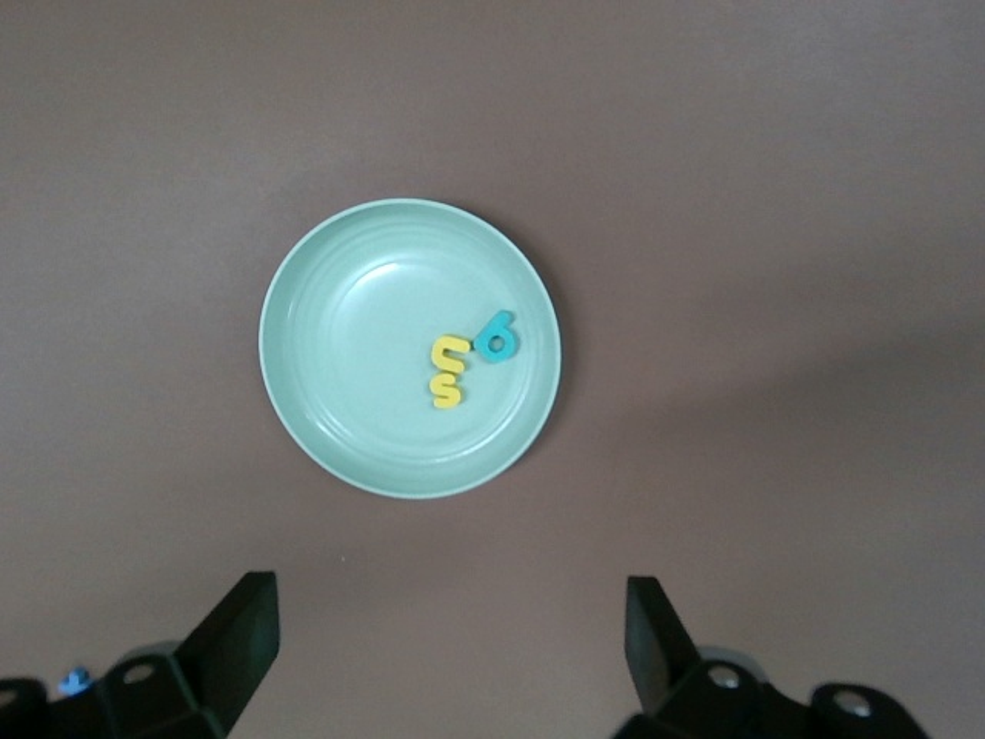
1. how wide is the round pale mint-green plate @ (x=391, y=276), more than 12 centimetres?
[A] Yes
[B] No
A
